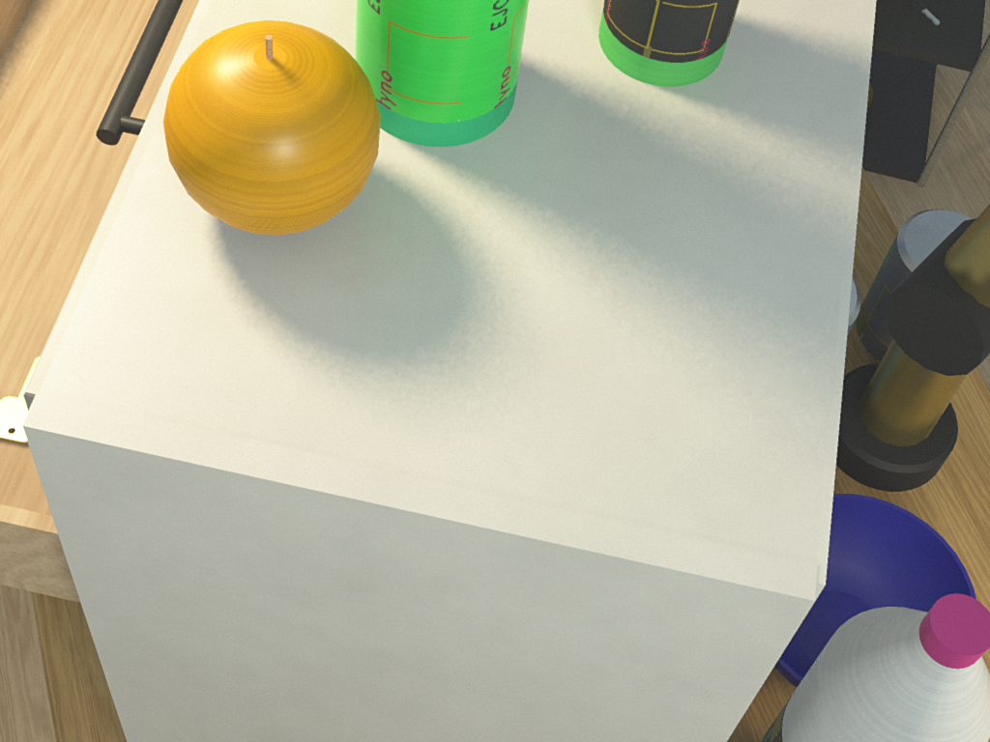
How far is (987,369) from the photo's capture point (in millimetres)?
2152

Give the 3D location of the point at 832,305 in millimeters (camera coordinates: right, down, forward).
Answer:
(136, -26, 614)

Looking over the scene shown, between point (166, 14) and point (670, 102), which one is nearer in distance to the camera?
point (670, 102)

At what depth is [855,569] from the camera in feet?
3.41

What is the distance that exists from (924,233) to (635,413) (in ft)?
1.87

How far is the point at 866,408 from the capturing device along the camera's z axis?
106.5 cm

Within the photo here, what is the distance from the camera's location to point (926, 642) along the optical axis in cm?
69.3

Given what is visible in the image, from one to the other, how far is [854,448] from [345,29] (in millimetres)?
544

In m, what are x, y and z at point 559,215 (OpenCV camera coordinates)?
(0.026, -0.064, 0.626)

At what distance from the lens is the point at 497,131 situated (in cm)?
64.9

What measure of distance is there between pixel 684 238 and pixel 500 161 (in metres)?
0.08

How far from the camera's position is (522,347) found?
1.933ft

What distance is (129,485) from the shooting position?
573mm

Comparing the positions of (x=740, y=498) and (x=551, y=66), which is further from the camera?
(x=551, y=66)

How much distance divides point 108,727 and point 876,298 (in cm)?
61.1

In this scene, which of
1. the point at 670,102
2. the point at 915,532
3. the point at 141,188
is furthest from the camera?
the point at 915,532

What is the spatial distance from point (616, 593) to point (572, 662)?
0.07 metres

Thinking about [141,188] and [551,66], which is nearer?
[141,188]

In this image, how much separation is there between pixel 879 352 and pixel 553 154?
0.56 m

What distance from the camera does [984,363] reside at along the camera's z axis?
2.16 m

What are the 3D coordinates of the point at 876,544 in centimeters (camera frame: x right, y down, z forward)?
(25.8, 11.7, 103.2)

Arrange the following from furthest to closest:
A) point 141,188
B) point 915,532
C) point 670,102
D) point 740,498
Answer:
point 915,532 > point 670,102 > point 141,188 > point 740,498

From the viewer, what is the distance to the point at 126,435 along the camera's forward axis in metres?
0.55
